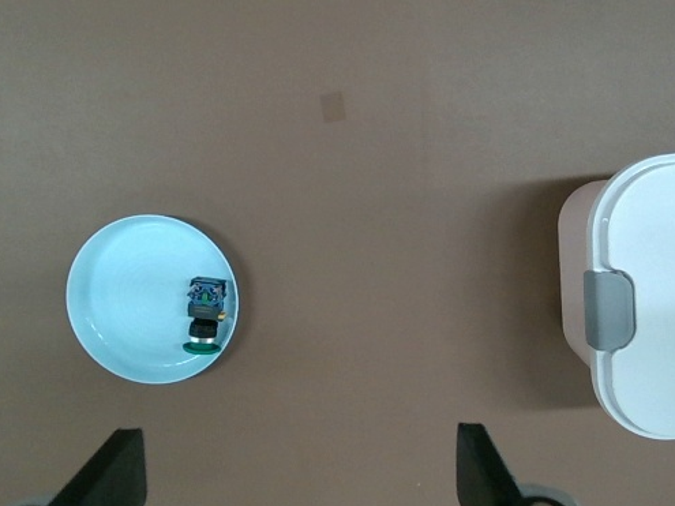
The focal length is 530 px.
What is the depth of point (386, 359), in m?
0.585
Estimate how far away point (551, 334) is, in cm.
58.0
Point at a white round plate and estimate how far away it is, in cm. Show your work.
Pixel: (131, 273)
Edges: (67, 299), (237, 299)
Span in the image = 237 - 67 = 170 px
Actual span ≈ 18.6 cm
Distance = focal length * actual span / span in the image = 530 * 18.6 / 170 = 58.0 cm
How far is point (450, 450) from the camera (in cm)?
59.6
